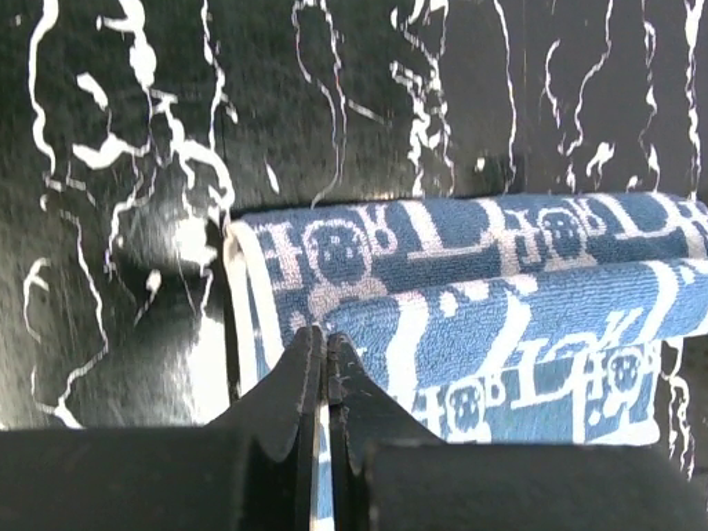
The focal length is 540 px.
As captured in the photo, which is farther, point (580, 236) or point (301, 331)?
point (580, 236)

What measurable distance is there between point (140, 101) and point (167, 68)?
1.5 cm

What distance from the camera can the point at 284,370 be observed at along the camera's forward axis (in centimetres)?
11.0

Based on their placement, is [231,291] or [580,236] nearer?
[231,291]

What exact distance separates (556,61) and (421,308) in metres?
0.177

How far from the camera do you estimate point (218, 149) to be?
0.654 ft

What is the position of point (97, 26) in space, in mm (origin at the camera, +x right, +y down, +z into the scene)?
(-85, -79, 176)

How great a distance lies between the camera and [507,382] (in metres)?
0.268

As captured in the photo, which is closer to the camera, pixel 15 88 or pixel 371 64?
pixel 15 88

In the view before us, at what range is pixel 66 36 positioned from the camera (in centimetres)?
17.2

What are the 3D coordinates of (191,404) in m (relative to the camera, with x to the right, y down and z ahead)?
(-0.063, 0.054, 0.205)

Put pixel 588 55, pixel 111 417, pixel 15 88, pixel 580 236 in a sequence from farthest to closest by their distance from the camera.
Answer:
pixel 588 55
pixel 580 236
pixel 111 417
pixel 15 88

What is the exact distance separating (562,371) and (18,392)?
24.8 centimetres

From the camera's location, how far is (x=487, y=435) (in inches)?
10.44

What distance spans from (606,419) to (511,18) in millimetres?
219

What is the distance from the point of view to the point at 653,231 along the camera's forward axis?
258 mm

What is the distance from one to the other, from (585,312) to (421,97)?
4.48 inches

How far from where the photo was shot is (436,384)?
0.571ft

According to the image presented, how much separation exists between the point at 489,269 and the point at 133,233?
0.136m

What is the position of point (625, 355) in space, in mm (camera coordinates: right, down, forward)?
(152, 50, 304)

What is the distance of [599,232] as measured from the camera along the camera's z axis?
9.72 inches

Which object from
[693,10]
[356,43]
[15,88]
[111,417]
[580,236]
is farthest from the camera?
[693,10]

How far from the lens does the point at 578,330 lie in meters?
0.188
